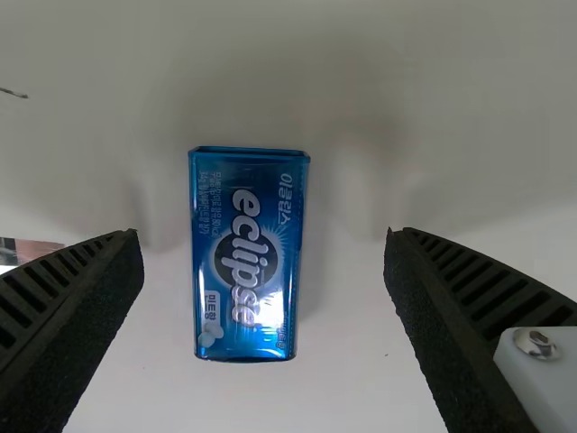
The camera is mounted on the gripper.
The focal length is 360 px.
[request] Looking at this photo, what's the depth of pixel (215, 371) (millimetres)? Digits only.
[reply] 165
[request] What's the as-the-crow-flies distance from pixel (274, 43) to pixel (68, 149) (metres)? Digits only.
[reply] 0.09
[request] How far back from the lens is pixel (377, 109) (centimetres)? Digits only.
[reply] 13
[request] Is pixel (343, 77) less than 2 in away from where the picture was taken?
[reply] No
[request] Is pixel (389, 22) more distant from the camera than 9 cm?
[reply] Yes
